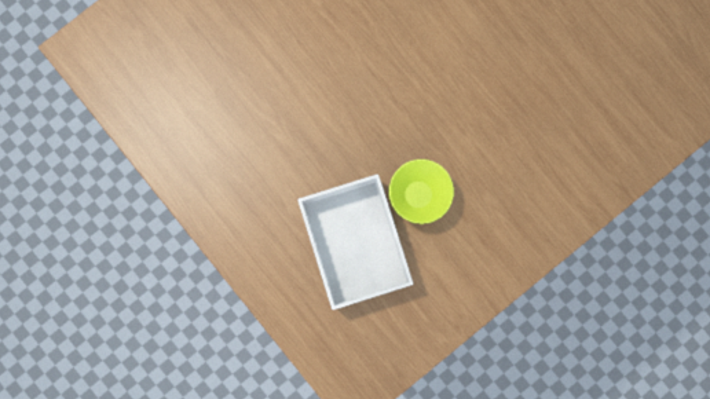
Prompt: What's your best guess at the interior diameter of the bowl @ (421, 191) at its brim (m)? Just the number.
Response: 0.09

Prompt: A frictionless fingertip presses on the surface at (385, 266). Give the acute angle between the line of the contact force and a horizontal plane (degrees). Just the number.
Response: 90

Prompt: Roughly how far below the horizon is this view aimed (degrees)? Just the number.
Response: 83

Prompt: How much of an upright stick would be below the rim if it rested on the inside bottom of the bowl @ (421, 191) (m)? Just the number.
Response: 0.04

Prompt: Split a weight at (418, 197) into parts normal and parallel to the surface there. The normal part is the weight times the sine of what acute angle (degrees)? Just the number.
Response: 90

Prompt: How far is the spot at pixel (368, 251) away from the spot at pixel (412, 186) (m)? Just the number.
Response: 0.12

